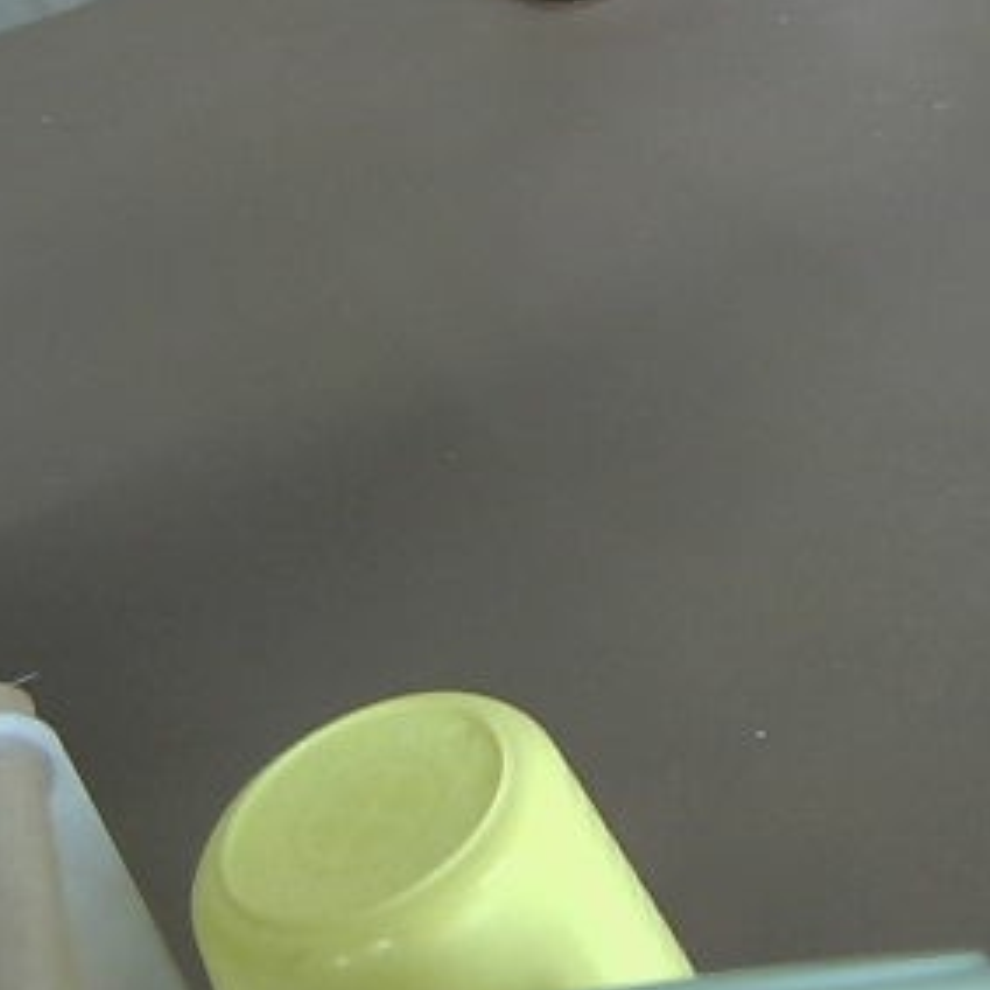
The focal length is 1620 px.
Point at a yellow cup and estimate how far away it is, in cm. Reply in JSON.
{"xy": [432, 883], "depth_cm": 22.1}
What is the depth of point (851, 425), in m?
0.57
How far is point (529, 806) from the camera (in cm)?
23.1
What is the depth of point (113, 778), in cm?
49.2
